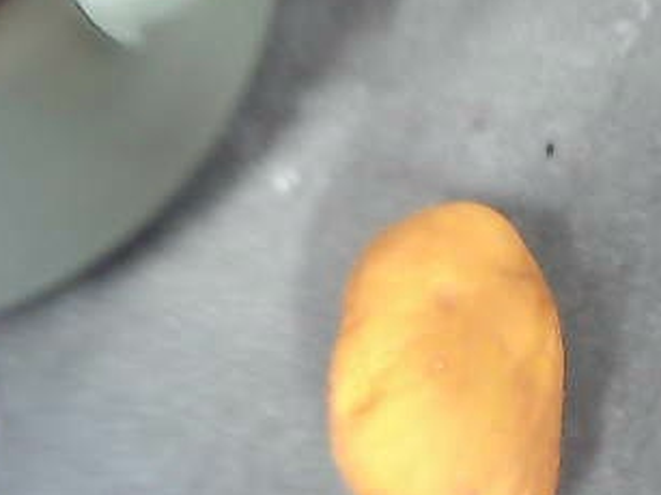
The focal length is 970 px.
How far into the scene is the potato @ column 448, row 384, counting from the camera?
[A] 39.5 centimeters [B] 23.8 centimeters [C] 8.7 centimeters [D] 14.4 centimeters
B
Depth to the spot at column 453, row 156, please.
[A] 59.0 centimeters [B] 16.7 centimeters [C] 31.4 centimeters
C
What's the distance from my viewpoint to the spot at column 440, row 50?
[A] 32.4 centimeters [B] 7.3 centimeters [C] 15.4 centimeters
A
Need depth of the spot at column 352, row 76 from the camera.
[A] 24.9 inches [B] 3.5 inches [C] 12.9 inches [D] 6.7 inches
C
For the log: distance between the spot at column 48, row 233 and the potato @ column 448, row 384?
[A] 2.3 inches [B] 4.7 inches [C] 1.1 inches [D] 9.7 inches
B
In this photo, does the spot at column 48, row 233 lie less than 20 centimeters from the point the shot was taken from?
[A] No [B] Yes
A
